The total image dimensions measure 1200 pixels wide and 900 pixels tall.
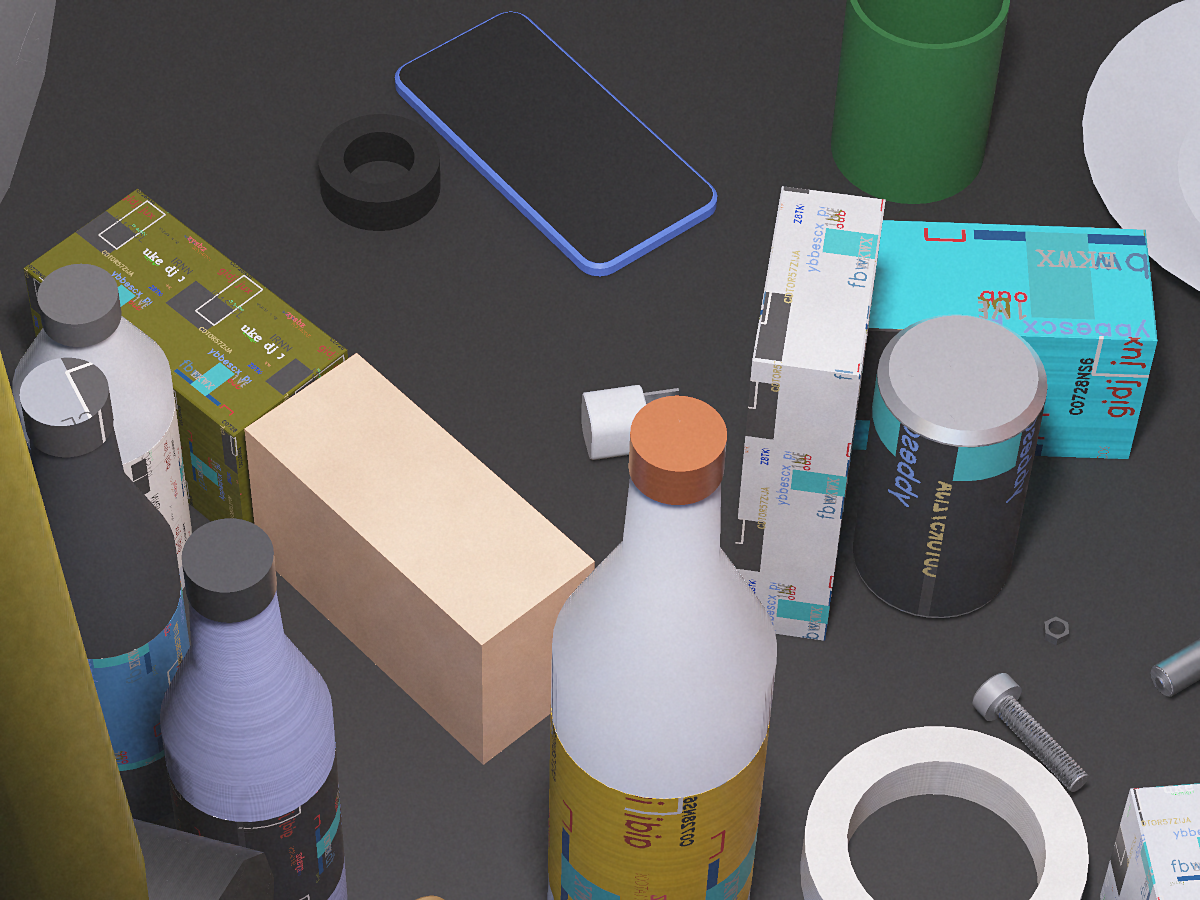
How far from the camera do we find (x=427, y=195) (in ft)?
4.73

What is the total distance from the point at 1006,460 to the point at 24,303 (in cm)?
45.1

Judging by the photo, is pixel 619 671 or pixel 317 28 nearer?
pixel 619 671

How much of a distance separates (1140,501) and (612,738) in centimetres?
37.7

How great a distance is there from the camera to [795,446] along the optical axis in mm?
1215

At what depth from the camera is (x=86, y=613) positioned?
1.14m

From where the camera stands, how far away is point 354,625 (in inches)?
50.92

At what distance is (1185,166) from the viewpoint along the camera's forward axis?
1475mm

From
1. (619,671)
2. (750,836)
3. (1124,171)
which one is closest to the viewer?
(619,671)

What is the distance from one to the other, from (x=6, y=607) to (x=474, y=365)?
0.65m

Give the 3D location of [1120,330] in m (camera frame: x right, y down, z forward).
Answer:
(0.213, -0.049, 1.312)

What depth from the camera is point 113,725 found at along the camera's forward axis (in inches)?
46.98

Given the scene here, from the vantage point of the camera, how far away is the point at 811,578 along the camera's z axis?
127.8cm

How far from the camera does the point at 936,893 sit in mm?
1239

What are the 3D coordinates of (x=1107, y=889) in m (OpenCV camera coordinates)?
(0.194, 0.168, 1.225)

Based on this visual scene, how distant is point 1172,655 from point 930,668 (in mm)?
97

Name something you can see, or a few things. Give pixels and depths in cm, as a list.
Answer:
- nut (1059, 625): 131.5 cm
- block (414, 552): 123.1 cm

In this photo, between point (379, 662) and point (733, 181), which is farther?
point (733, 181)
